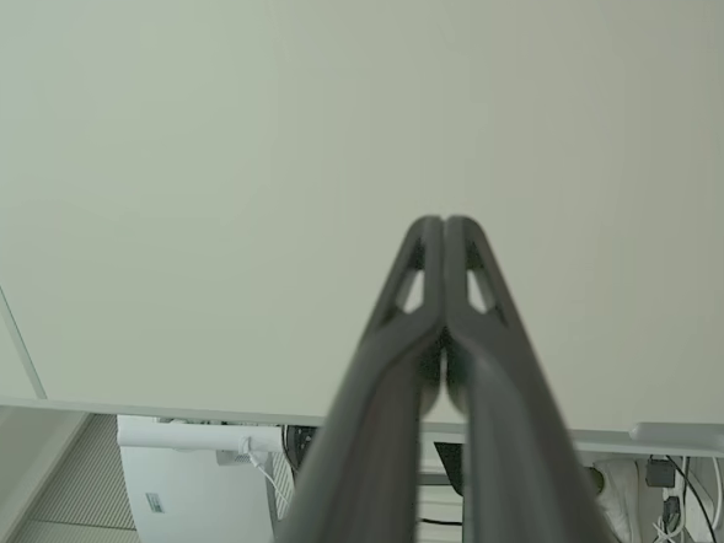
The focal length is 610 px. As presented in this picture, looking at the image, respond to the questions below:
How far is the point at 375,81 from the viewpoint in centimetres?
71.6

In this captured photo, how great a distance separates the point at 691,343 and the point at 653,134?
1.182 ft

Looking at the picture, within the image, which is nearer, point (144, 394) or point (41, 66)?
point (41, 66)

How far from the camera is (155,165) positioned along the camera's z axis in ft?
2.730

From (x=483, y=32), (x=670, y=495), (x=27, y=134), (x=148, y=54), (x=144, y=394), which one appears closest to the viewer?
(x=483, y=32)

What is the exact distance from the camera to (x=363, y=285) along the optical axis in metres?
0.901

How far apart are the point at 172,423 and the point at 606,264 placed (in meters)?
1.048

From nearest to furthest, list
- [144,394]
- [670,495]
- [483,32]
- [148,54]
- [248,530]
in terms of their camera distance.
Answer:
[483,32] < [148,54] < [144,394] < [670,495] < [248,530]

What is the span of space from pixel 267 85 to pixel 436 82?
0.208 m

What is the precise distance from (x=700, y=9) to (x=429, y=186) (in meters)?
0.386

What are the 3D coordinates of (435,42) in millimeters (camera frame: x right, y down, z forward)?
(83, -266, 677)

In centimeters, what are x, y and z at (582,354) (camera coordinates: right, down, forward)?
(33.8, 13.0, 91.8)

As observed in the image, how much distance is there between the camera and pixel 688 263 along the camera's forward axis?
79.2 cm

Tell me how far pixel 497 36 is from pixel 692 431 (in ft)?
2.415

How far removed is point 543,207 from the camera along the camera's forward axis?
0.778m

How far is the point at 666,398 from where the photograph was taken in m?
0.944

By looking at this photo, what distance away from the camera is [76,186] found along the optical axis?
0.869 metres

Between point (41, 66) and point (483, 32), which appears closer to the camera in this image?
point (483, 32)

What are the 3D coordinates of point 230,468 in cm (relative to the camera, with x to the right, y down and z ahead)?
(-30.0, 45.3, 151.1)

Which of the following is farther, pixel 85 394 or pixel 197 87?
pixel 85 394

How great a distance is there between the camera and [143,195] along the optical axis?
864 millimetres

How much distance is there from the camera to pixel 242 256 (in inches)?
35.47

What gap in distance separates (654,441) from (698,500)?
39.5 centimetres
